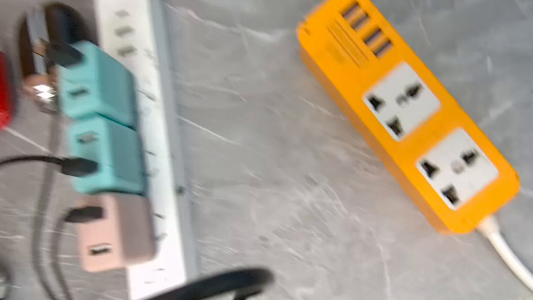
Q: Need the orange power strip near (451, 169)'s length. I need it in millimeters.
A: The estimate for the length of the orange power strip near (451, 169) is 158 millimeters.
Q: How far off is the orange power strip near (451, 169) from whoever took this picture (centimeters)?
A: From the lens, the orange power strip near (451, 169) is about 23.0 centimeters away.
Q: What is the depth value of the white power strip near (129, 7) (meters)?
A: The depth of the white power strip near (129, 7) is 0.281 meters.
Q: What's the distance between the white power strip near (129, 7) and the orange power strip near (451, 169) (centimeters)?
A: The white power strip near (129, 7) and the orange power strip near (451, 169) sit about 24.1 centimeters from each other.
